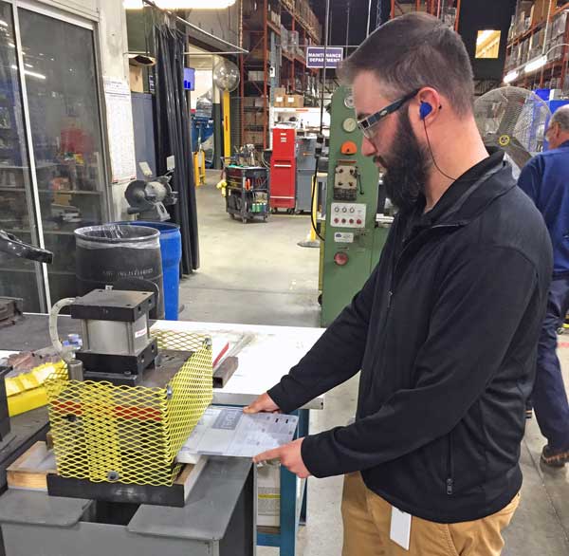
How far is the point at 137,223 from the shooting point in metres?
3.12

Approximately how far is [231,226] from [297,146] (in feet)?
4.75

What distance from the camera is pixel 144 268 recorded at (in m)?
2.58

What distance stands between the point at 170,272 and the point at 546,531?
7.54ft

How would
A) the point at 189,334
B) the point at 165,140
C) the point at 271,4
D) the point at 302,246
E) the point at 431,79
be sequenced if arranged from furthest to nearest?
the point at 271,4
the point at 302,246
the point at 165,140
the point at 189,334
the point at 431,79

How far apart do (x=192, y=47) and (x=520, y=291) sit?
9712 mm

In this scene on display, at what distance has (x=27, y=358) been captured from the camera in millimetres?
1318

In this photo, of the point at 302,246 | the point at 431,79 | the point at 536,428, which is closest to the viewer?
the point at 431,79

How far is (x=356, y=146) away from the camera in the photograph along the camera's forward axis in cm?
307

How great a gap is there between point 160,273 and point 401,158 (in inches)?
80.0

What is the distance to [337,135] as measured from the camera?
3.06 metres

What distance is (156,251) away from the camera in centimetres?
264

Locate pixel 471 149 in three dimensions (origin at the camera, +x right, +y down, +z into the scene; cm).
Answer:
(31, -21, 84)

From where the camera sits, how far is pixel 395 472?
91cm

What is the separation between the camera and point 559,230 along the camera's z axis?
7.01 ft

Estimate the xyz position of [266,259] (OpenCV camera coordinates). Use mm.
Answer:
(-197, -197, 5395)

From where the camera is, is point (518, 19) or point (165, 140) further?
point (518, 19)

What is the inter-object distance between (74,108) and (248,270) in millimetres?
2247

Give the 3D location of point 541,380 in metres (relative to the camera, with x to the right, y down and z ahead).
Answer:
(1.07, 0.43, 2.12)

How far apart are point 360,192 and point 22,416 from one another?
2.41 metres

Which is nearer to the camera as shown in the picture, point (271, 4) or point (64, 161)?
point (64, 161)

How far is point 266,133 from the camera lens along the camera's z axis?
10.8 metres
